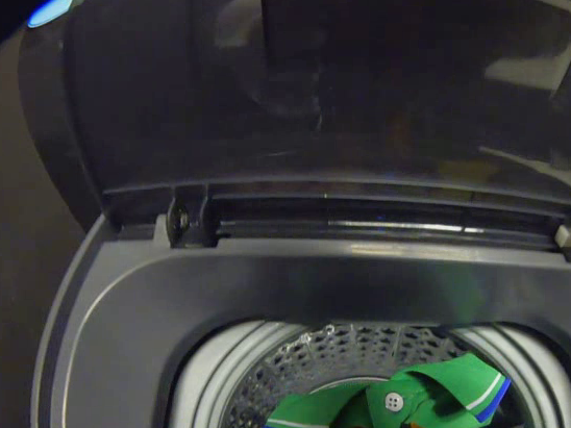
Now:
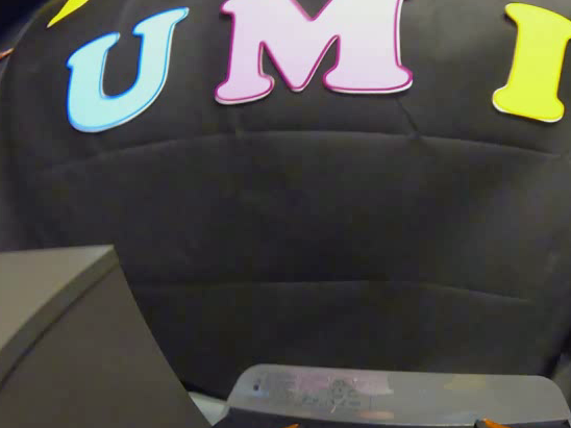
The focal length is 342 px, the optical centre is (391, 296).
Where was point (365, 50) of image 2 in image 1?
out of view
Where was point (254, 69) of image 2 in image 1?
out of view
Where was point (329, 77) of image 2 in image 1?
out of view
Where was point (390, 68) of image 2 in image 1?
out of view
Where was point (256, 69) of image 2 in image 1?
out of view
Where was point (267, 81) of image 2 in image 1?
out of view
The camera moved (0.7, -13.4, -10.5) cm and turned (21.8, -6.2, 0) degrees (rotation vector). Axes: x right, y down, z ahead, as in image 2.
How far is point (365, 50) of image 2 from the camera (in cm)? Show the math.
Match in image 1: out of view, so can't triangulate
Estimated depth ≈ 41.8 cm
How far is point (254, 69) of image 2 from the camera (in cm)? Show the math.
Match in image 1: out of view, so can't triangulate
Estimated depth ≈ 42.0 cm
